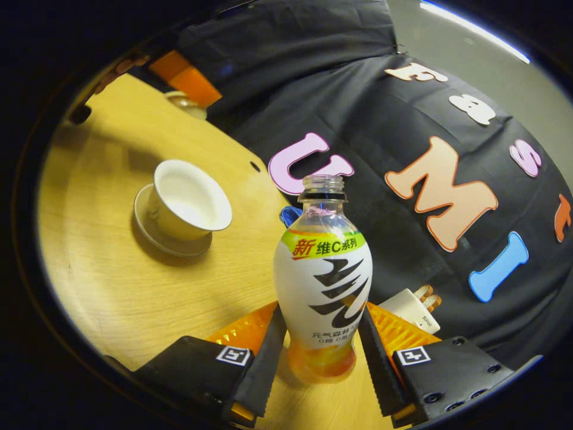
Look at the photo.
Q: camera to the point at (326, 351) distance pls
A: 0.093 m
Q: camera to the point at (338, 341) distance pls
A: 0.091 m
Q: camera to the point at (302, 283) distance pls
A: 0.085 m
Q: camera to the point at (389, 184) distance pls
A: 0.550 m
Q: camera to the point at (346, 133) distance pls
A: 0.680 m
